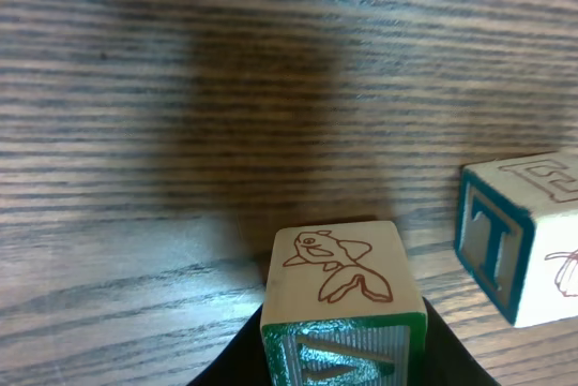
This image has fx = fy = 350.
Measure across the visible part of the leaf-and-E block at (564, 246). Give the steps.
True span ≈ 4.1 cm
Endpoints: (551, 154), (574, 315)
Apparent span = sqrt((574 - 551)^2 + (315 - 154)^2) = 163 px
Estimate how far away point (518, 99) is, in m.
0.088
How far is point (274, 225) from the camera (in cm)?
9.0
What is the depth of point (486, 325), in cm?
12.3
